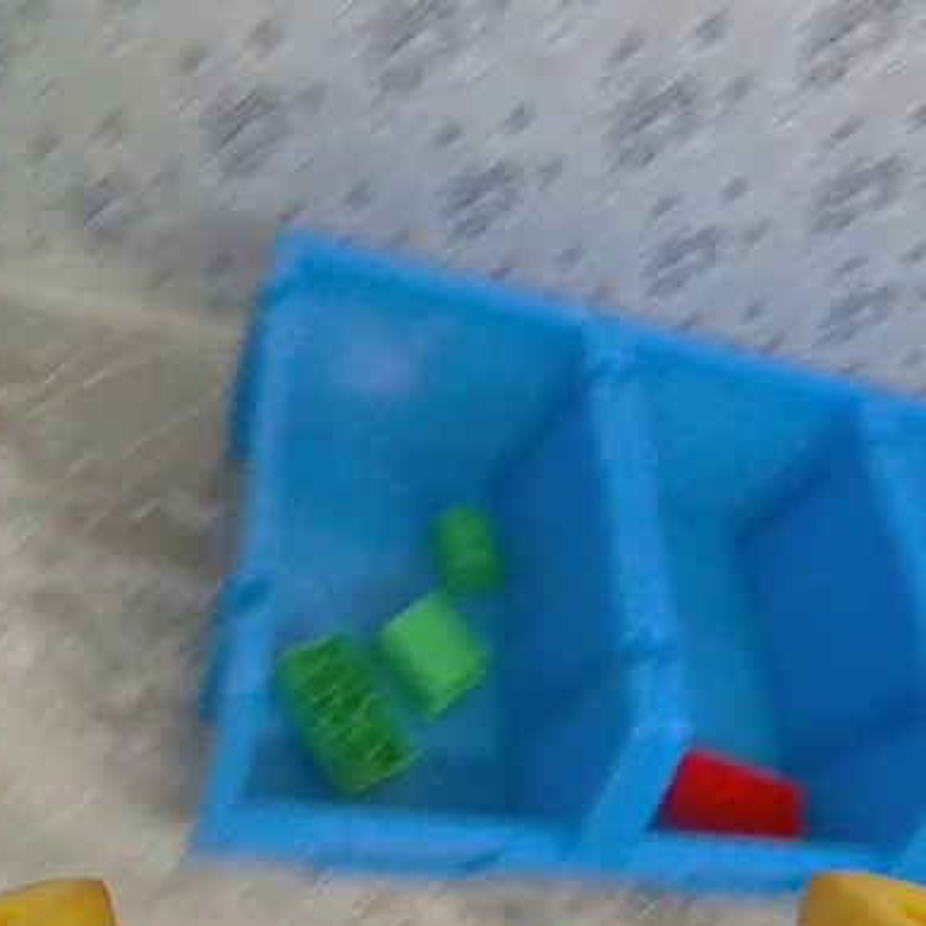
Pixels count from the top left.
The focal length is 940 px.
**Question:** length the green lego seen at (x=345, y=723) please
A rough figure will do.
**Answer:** 64 mm.

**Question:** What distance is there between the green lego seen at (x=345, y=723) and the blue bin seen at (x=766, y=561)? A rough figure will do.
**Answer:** 265 mm.

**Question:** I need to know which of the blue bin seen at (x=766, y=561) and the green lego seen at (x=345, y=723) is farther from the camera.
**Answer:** The blue bin.

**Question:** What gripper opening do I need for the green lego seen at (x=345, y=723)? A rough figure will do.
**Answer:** 34 mm.

